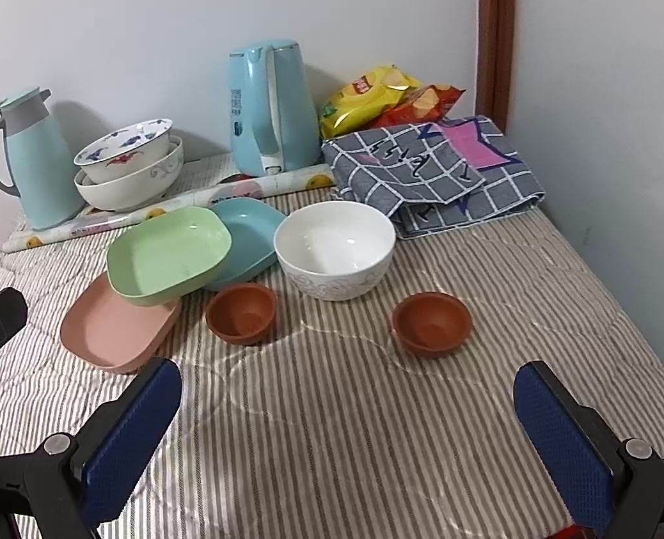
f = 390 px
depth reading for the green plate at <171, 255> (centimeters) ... 43.2
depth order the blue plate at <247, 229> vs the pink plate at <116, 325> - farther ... blue plate
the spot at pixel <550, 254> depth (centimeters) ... 42.7
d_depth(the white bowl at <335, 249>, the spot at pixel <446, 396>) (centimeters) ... 12.0
